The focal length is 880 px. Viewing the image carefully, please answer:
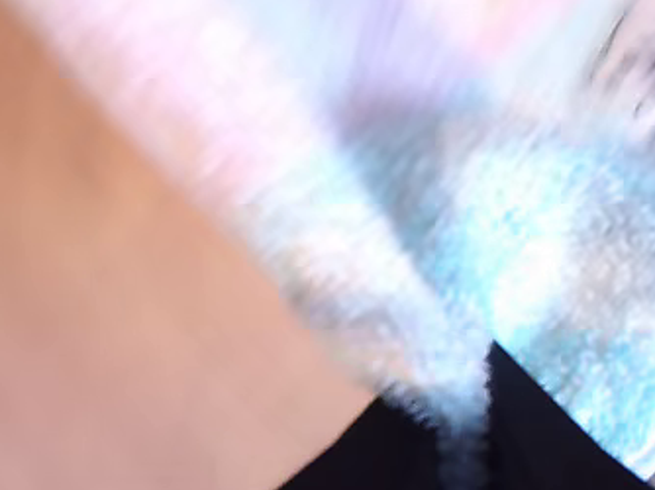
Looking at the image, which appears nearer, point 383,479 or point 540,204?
point 383,479

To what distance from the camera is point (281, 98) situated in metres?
0.22

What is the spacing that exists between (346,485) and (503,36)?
0.15 meters

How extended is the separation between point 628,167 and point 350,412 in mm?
98

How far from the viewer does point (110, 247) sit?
0.25 meters

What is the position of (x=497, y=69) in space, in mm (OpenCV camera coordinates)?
(41, -42, 209)

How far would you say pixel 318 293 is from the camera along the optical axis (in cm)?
23.6

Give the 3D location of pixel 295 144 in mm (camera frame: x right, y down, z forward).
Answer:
(-8, -25, 225)

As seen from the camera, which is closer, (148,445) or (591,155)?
(591,155)

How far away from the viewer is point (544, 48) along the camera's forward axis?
20.7 cm

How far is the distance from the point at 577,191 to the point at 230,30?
0.309 ft

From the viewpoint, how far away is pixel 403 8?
21.3 cm

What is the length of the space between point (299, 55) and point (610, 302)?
0.315 ft

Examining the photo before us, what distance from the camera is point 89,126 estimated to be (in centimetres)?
24.7

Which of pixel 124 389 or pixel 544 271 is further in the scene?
pixel 124 389

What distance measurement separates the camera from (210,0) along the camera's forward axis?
0.732 feet

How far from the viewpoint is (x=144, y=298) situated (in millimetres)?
249

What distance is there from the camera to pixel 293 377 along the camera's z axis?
24.3cm

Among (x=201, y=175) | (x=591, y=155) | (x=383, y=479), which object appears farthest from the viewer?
(x=201, y=175)

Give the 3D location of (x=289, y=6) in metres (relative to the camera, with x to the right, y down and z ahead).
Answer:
(-0.010, -0.059, 0.218)

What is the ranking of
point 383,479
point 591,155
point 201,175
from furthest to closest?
1. point 201,175
2. point 591,155
3. point 383,479

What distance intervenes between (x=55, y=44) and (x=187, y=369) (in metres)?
0.09

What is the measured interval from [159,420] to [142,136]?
76 mm
